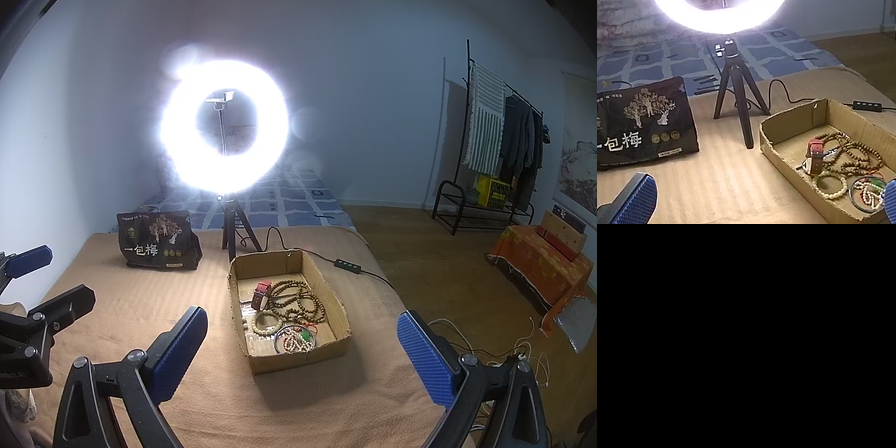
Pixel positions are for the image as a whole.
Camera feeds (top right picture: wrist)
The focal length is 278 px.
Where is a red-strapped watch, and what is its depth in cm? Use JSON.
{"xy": [815, 155], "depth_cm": 42.0}
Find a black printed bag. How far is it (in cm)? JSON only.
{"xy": [634, 125], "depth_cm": 47.4}
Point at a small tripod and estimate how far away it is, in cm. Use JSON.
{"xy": [731, 53], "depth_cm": 51.0}
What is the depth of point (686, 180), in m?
0.458
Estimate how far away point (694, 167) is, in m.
0.485
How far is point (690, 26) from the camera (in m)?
0.454
